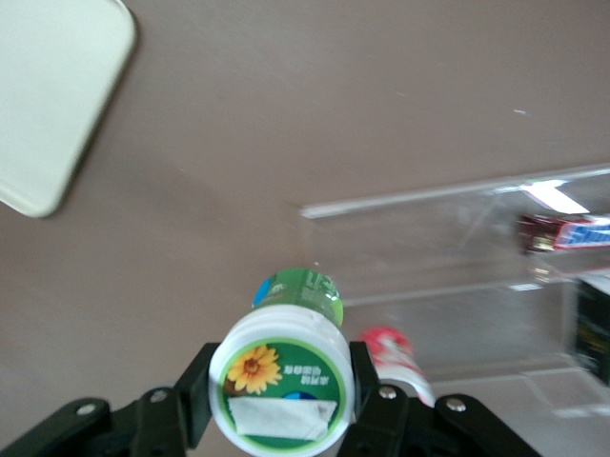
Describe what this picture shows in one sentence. A black gripper holds a green and white container with a yellow flower on its lid above a brownish-grey surface, near a clear plastic bin with a few packaged items and a pale, rounded-corner object.
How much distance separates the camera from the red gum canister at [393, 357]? Around 0.289 m
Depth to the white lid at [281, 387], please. Around 0.130 m
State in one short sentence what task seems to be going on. A gripper seems to be moving a small container into or out of a clear bin.
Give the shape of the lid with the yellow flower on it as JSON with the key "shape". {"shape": "round"}
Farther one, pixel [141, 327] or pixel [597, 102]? Pixel [141, 327]
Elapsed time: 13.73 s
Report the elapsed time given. 13.73 s
